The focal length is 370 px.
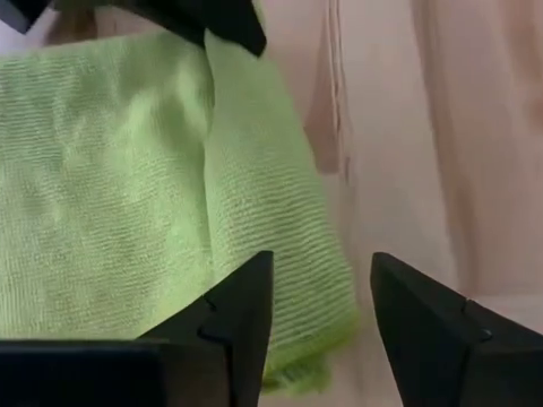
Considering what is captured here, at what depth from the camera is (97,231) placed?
0.549 ft

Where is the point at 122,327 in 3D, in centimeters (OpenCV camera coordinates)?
(-6.1, 5.1, 15.4)

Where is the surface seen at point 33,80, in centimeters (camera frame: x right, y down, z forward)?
(-12.1, -6.2, 19.4)

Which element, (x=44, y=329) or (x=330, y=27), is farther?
(x=330, y=27)

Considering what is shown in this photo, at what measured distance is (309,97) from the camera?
0.18 meters

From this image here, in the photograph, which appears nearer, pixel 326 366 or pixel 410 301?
pixel 410 301

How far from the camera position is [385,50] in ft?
0.59

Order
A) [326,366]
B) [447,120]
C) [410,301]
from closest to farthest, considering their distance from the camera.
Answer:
[410,301] → [326,366] → [447,120]

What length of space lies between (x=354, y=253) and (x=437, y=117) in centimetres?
7.7

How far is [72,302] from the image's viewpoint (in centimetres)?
15.9

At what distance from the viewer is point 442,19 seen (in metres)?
0.18

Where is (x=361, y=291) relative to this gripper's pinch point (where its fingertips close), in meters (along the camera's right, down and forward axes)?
(0.020, 0.016, 0.041)

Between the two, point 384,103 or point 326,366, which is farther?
point 384,103

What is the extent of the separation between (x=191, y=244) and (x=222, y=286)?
0.08 metres

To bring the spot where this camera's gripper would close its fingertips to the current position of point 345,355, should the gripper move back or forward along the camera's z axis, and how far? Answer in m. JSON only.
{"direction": "forward", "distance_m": 0.034}

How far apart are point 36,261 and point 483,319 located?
0.572 feet

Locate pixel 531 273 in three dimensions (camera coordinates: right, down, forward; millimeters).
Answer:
(108, 29, 144)

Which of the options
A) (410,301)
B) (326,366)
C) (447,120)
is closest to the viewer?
(410,301)

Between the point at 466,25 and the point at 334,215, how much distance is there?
4.82 inches

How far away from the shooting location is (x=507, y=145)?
0.528 feet

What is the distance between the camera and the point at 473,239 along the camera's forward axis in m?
0.15

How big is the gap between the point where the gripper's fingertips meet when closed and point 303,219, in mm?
30

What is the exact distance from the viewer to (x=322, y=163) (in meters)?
0.17

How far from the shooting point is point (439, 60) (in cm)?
17.6

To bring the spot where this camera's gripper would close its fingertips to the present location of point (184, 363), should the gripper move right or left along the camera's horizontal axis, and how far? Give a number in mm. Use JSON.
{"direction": "left", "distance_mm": 27}

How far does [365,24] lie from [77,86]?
15.0 centimetres

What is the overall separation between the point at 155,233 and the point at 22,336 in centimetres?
6.7
